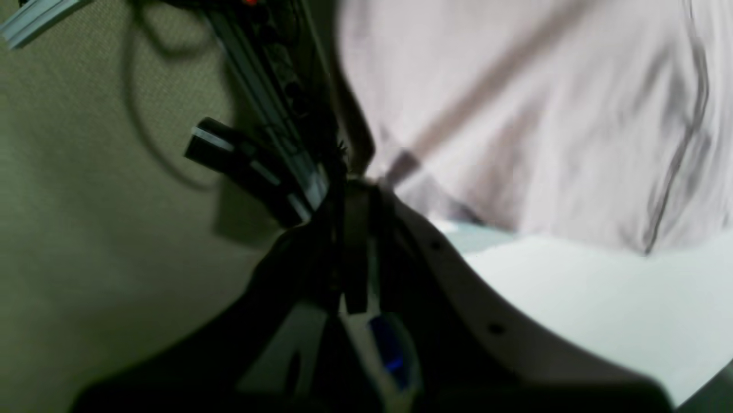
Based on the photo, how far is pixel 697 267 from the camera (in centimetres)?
24.9

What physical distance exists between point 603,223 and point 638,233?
3.7 cm

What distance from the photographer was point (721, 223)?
22.7cm

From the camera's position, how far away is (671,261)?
9.18 inches

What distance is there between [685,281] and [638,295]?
0.05 metres

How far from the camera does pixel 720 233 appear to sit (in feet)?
0.77

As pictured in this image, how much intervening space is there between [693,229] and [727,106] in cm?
9.7

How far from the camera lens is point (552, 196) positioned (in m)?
0.17

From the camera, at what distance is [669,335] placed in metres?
0.30

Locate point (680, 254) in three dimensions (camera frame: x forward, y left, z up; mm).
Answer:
(232, -235, -36)

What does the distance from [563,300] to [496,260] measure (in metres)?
0.08

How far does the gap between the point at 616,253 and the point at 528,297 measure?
0.221 feet

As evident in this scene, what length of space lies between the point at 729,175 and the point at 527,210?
147mm

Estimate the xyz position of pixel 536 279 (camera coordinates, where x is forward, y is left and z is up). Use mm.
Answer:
(201, -108, -47)

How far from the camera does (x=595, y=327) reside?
25.2 cm

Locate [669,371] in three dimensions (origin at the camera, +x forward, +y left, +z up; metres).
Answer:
(0.348, -0.341, -0.186)

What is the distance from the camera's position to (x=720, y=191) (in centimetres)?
20.3

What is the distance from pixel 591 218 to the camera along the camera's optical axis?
0.609ft
